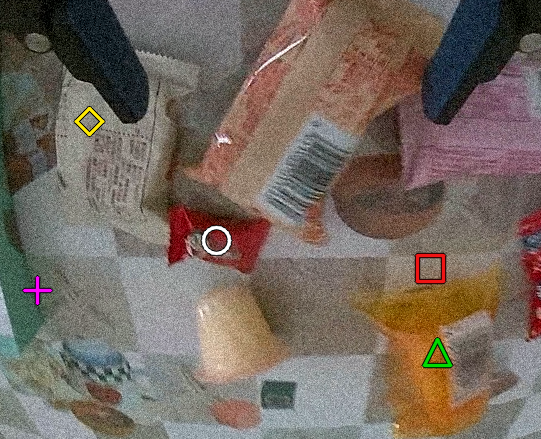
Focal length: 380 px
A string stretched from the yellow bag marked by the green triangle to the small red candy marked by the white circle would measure 0.109 metres.
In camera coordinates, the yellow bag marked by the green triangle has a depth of 0.145 metres.
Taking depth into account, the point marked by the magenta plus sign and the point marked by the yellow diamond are 0.116 metres apart.
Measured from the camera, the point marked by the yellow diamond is 0.134 metres away.
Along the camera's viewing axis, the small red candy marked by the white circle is 0.156 metres out.
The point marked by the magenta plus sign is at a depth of 0.187 metres.
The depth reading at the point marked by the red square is 0.172 metres.
